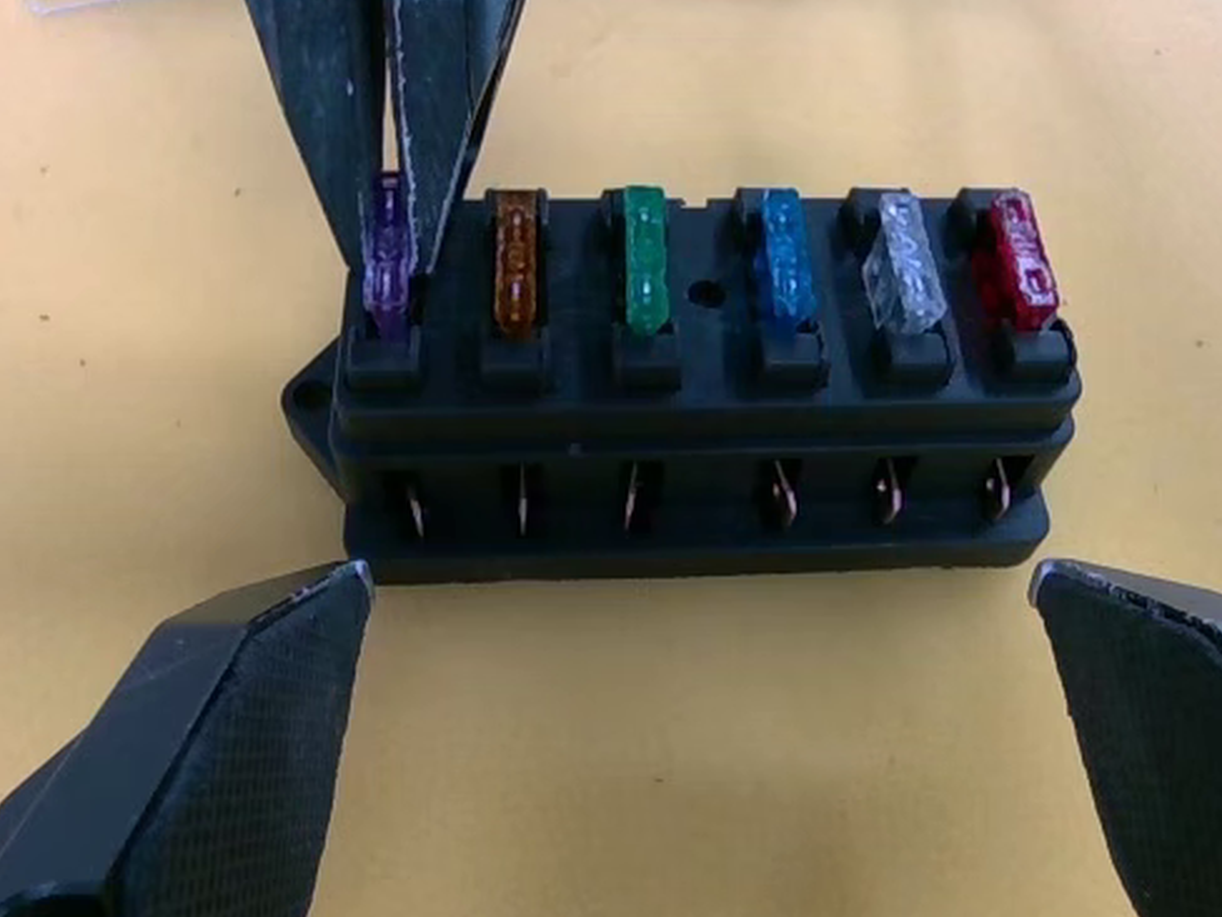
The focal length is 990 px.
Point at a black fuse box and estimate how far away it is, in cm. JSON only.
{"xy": [587, 449], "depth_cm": 12.1}
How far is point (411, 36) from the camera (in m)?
0.106
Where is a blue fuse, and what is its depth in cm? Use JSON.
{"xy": [787, 281], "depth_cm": 11.9}
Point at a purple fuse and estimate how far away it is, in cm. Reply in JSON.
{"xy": [386, 286], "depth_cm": 11.3}
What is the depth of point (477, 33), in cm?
10.7
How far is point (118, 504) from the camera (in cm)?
13.8
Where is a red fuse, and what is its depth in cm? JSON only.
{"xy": [1015, 279], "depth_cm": 12.0}
